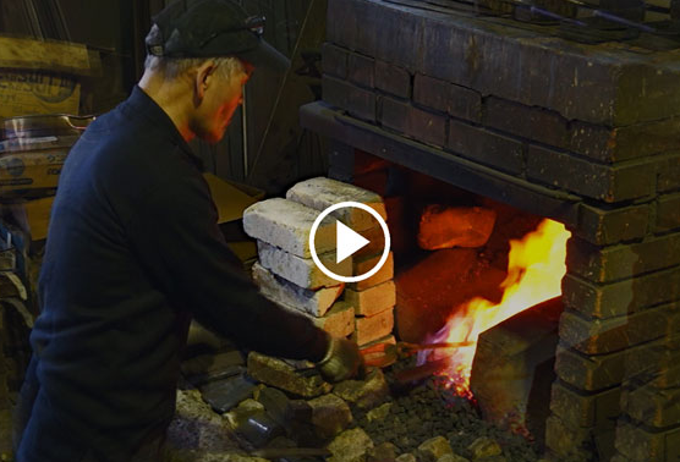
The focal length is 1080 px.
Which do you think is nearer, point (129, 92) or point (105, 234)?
point (105, 234)

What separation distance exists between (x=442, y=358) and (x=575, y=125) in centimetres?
197

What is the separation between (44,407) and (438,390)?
8.32ft

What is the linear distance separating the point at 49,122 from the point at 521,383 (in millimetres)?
3297

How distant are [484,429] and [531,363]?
1.37 ft

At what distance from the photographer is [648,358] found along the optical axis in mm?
4494

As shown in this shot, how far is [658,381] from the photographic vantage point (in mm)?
4466

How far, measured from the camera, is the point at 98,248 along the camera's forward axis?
3.28 m

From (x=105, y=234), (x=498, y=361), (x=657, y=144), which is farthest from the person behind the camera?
(x=498, y=361)

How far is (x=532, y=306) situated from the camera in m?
5.45

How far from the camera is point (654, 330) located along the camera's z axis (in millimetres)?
4470

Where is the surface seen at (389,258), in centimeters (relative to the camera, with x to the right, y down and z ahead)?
(26, 15, 573)

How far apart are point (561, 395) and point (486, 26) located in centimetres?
164

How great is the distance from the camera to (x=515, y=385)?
202 inches

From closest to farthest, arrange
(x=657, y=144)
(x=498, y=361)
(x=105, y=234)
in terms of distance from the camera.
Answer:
(x=105, y=234)
(x=657, y=144)
(x=498, y=361)

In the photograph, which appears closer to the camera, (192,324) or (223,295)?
(223,295)

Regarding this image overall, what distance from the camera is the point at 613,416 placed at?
15.2ft

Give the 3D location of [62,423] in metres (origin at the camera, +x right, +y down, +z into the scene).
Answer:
(-0.89, 0.62, 3.49)

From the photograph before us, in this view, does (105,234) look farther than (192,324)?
No

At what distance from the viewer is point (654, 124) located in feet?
13.5

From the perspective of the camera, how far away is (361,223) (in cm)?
552

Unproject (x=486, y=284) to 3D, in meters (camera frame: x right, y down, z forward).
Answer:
(0.80, 0.29, 5.90)

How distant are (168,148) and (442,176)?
202 centimetres
